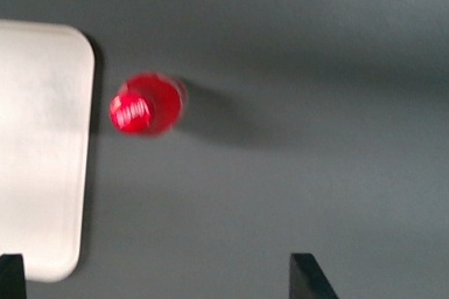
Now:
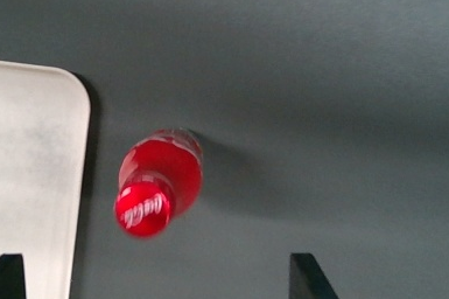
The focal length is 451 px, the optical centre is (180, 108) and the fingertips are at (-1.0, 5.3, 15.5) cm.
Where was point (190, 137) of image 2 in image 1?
[178, 80]
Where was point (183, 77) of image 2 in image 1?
[172, 32]
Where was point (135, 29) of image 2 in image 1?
out of view
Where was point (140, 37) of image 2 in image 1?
out of view
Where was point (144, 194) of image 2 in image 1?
[130, 101]
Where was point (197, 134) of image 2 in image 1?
[185, 81]
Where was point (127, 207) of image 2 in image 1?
[119, 109]
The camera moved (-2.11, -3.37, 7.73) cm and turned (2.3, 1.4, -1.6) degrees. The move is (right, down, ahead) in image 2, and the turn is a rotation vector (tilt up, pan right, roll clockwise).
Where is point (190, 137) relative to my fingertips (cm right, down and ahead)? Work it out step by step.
In image 1: (178, 80)
Lens distortion: small
Corrected for the turn = (178, 80) rotated by (-2.3, -1.4, 1.6) degrees = (168, 98)
Parallax in y = 98 - 137 = -39 px
Pixels from centre = 98 - 108 = -10 px
Depth = (focal length × move down - pixels from centre × move ahead) / parallax = (451 × (-3.37) - (-10) × 7.73) / (-39) = (-1519.87 - (-77.3)) / (-39) = -1442.57 / (-39) = 37.0 cm
Right of the camera = (x - centre x) × depth / focal length = (190 - 180) × 37.0 / 451 = 0.8 cm
Down from the camera = (y - centre y) × depth / focal length = (137 - 108) × 37.0 / 451 = 2.4 cm
From the fingertips = (right, down, depth) - fingertips = (0.8, 2.4, 37.0) - (-1.0, 5.3, 15.5) = (1.8, -2.9, 21.5) cm
Would closing now pinch that exact spot? no
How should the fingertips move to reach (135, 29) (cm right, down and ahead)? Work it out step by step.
In image 1: out of view, so can't triangulate
Estimated depth ≈ 38.5 cm
Right of the camera = (x - centre x) × depth / focal length = (135 - 180) × 38.5 / 451 = -3.8 cm
Down from the camera = (y - centre y) × depth / focal length = (29 - 108) × 38.5 / 451 = -6.7 cm
From the fingertips = (right, down, depth) - fingertips = (-3.8, -6.7, 38.5) - (-1.0, 5.3, 15.5) = (-2.8, -12.0, 23.0) cm
Would closing now pinch that exact spot? no
